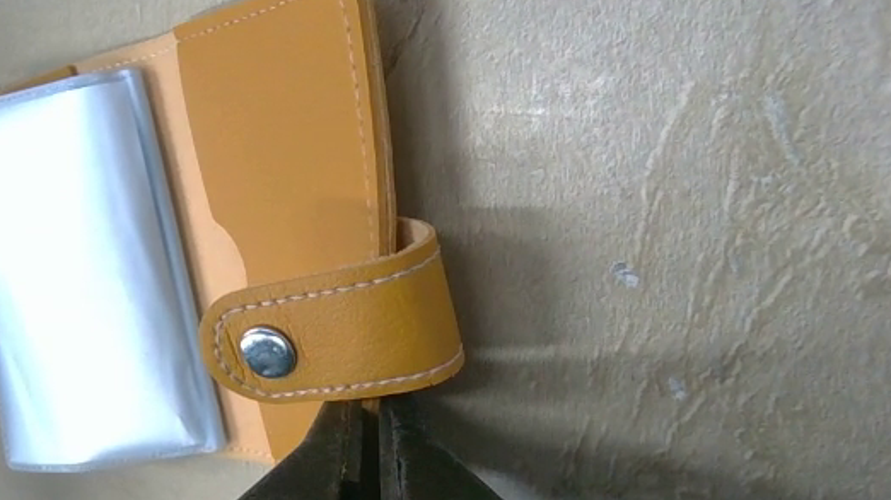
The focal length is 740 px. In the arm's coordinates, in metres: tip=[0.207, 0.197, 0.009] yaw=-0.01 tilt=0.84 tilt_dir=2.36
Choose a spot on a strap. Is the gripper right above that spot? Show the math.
Strap: at (364, 318)
Spot straight below the gripper: (389, 387)
Error right in the picture ≈ 0.016 m (measured parallel to the ground, though from here the point appears left of the landing spot)
Error up in the picture ≈ 0.025 m
Picture right, in the arm's axes = (cos(yaw), sin(yaw)) = (cos(-0.01), sin(-0.01)) = (1.000, -0.010)
Picture up, in the arm's axes = (-sin(yaw), cos(yaw)) = (0.010, 1.000)
Move = error right * picture right + error up * picture up = 0.016 * (1.000, -0.010) + 0.025 * (0.010, 1.000) = (0.016, 0.025) m
Target = tip + move = (0.207, 0.197) + (0.016, 0.025) = (0.223, 0.222) m
Length of the move = sqrt(0.016^2 + 0.025^2) = 0.030 m
Lined up (within 0.02 m)? 0.030 >= 0.02, so no
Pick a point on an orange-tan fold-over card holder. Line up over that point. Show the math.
Orange-tan fold-over card holder: at (232, 60)
Spot straight below the gripper: (389, 387)
Error right in the picture ≈ -0.029 m
Error up in the picture ≈ 0.064 m
Picture right, in the arm's axes = (cos(yaw), sin(yaw)) = (cos(-0.01), sin(-0.01)) = (1.000, -0.010)
Picture up, in the arm's axes = (-sin(yaw), cos(yaw)) = (0.010, 1.000)
Move = error right * picture right + error up * picture up = -0.029 * (1.000, -0.010) + 0.064 * (0.010, 1.000) = (-0.028, 0.064) m
Target = tip + move = (0.207, 0.197) + (-0.028, 0.064) = (0.179, 0.261) m
Length of the move = sqrt((-0.028)^2 + 0.064^2) = 0.070 m
Lined up before the move (within 0.02 m)? 0.070 >= 0.02, so no
